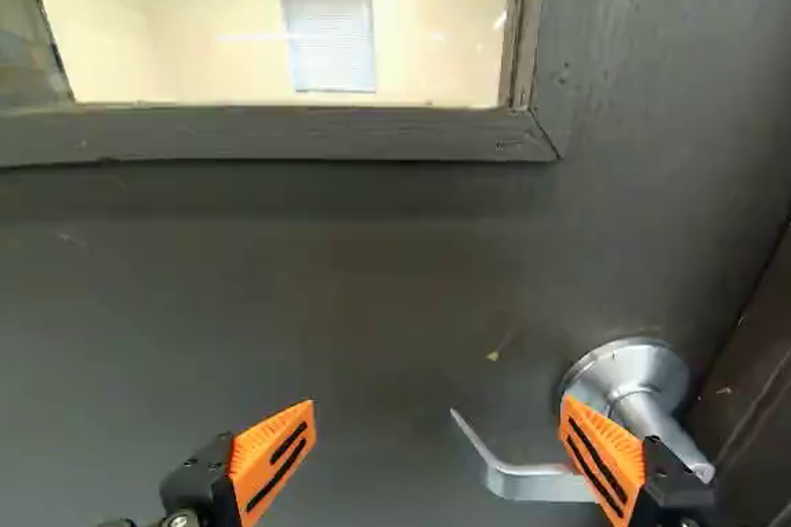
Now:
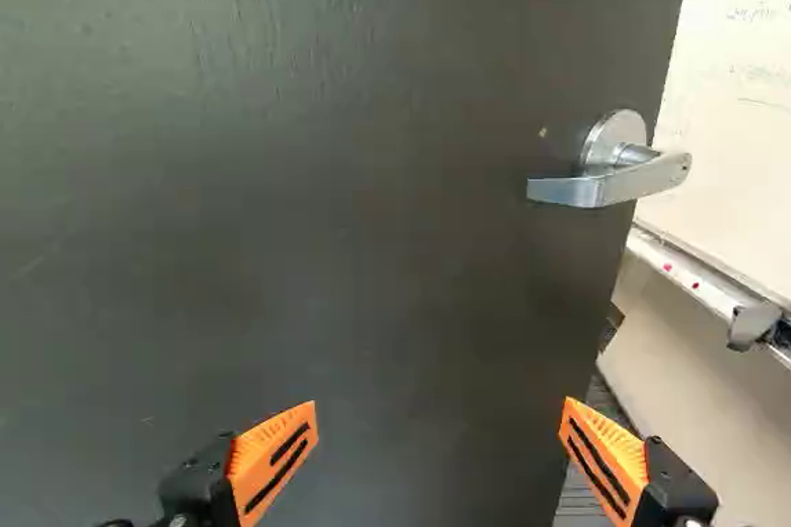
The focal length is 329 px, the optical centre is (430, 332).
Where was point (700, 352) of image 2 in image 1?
hidden
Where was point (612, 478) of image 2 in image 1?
on the gripper
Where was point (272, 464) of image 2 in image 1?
on the gripper
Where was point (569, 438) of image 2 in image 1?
on the gripper
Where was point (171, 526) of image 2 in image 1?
on the gripper
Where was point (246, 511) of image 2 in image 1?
on the gripper
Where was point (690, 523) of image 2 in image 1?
on the gripper
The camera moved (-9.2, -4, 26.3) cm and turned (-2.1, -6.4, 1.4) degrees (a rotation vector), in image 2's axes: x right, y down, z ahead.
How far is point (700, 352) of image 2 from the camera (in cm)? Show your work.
Match in image 1: hidden, so can't triangulate
Depth by eye ≈ 97.2 cm
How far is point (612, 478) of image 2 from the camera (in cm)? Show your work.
Match in image 1: it moves with the camera, so can't triangulate
Depth by eye ≈ 13.3 cm
